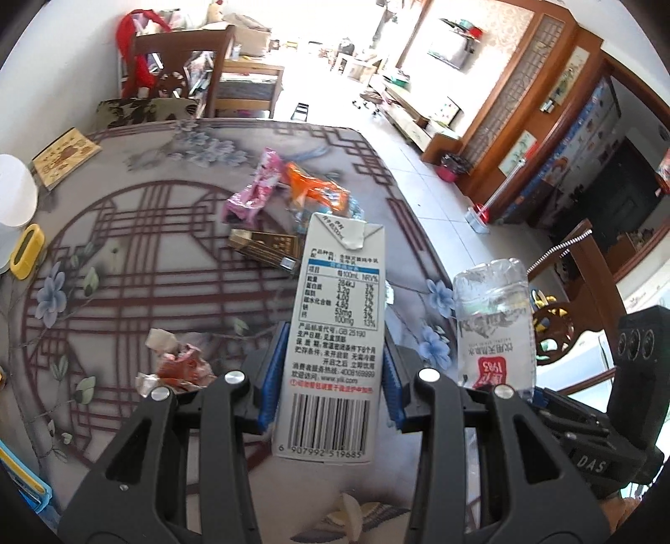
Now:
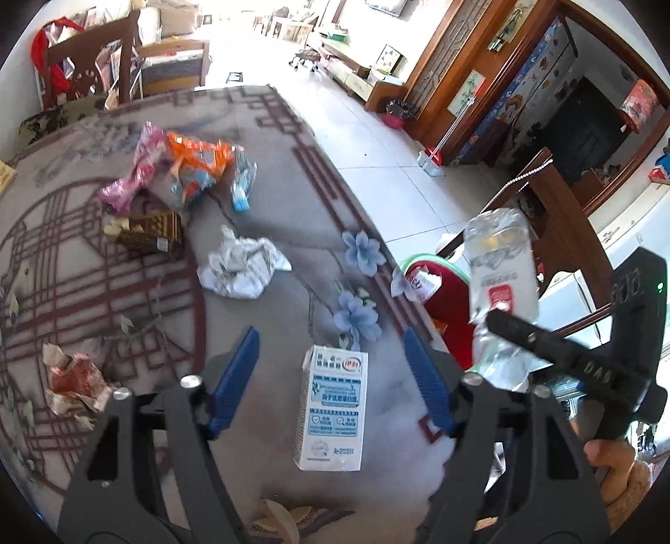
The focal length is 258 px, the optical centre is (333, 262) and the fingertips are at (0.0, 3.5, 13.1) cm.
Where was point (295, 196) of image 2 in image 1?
[391, 241]
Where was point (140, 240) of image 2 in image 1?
[266, 255]
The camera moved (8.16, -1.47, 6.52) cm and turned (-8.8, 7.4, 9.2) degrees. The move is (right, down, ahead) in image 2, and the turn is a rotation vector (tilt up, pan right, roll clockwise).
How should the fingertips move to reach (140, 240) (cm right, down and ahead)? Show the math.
In image 1: (266, 255)
Lens distortion: too large to triangulate
Depth ~ 21.7 cm
Right of the camera ~ -20.4 cm
Down from the camera ~ -2.4 cm
Offset = (right, down, depth) - fingertips = (-20.4, -2.4, 21.7) - (0.0, 3.5, 13.1) = (-20.4, -5.9, 8.6) cm
Between the fingers? no
